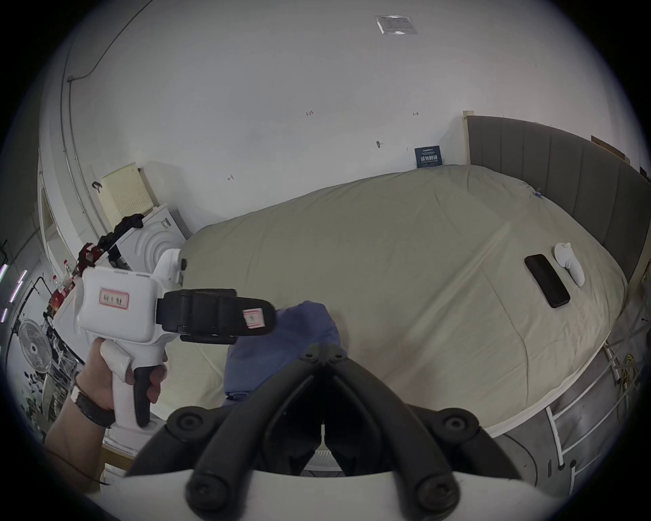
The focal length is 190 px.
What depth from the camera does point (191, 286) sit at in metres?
0.628

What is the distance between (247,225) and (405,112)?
3.656 feet

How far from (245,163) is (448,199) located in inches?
45.66

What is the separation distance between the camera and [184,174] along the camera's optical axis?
110.3cm

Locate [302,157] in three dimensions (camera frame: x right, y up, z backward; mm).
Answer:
(-138, 627, -1055)

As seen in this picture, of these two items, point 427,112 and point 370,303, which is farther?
point 427,112

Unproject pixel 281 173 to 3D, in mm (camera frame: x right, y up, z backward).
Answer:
(-279, 550, -1121)

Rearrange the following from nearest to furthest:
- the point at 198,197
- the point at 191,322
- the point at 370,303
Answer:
the point at 191,322 < the point at 370,303 < the point at 198,197

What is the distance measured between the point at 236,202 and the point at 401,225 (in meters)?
1.158

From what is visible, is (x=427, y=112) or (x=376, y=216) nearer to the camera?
(x=376, y=216)

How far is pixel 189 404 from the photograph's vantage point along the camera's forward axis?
255mm

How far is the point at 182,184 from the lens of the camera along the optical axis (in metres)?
1.152

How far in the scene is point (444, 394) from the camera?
0.636 feet

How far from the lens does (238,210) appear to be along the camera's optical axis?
1286 mm

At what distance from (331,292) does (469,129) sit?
1.227 m

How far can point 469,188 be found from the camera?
59.9cm

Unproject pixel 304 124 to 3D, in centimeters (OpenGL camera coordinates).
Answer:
(-12.0, 78.7, -93.3)

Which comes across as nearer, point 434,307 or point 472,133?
point 434,307

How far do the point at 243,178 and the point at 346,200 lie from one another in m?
0.771

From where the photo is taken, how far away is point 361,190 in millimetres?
877

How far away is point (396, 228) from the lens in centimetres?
53.3

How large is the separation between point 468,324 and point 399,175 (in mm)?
895

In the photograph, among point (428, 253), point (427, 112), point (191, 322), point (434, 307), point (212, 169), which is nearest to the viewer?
point (191, 322)
